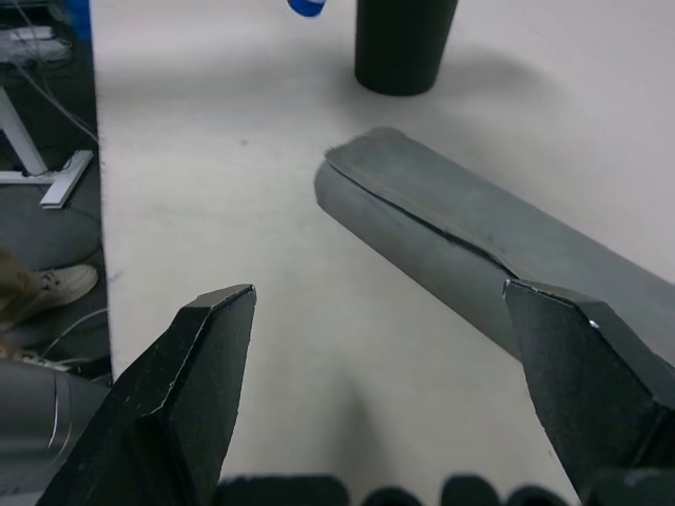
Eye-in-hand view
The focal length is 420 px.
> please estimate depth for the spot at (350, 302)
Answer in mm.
143 millimeters.
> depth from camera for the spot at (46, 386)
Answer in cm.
36.2 centimeters.
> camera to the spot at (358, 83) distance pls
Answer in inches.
9.3 inches.
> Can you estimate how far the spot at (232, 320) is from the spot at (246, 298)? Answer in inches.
0.5 inches.
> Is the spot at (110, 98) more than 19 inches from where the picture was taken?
Nope.
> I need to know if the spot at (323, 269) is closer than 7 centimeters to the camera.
Nope.
